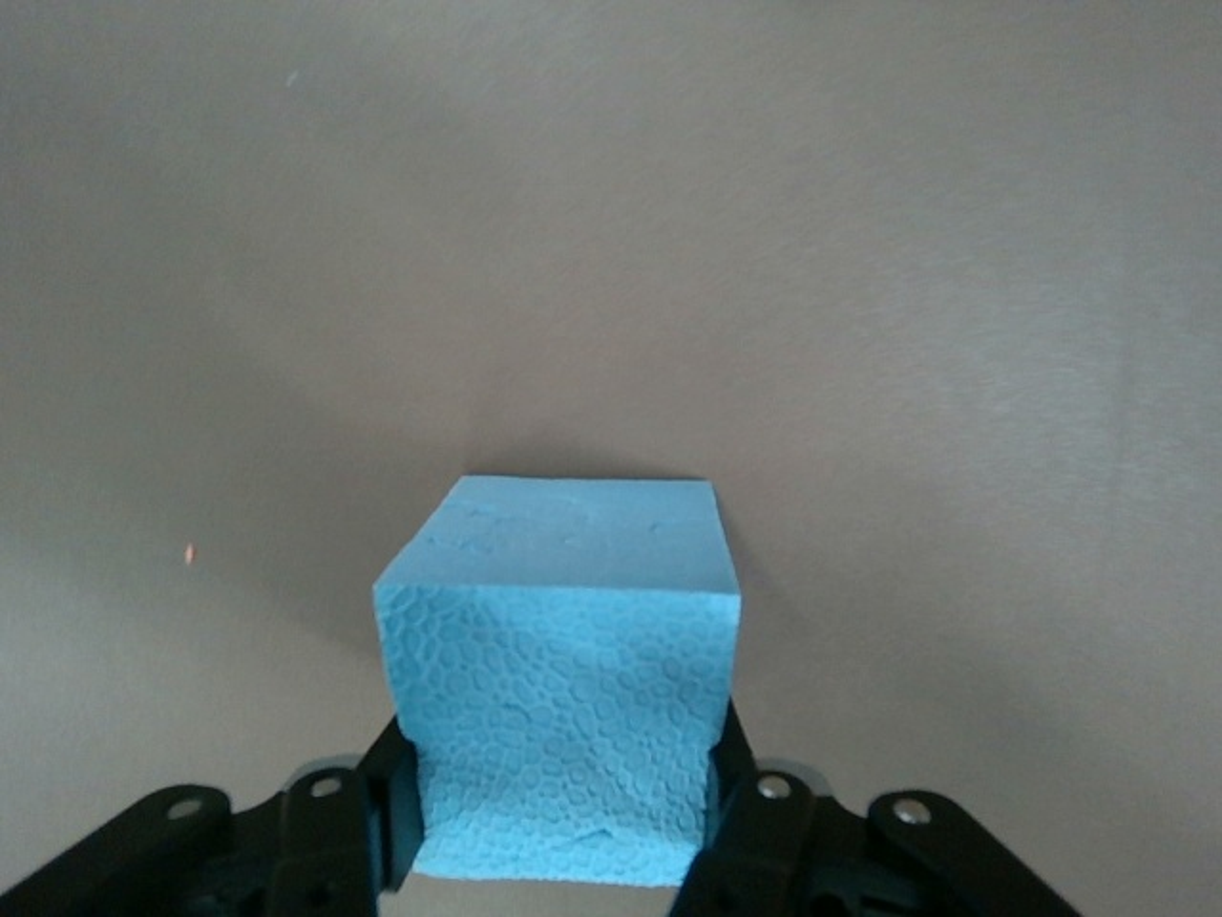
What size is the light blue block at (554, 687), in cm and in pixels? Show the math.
Real size ≈ 8.1 cm
Endpoints: (551, 878), (559, 480)
Size in pixels = sqrt((559 - 551)^2 + (878 - 480)^2) = 398 px
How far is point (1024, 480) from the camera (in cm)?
17.1
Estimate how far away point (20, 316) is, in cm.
17.0
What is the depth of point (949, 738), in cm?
19.0
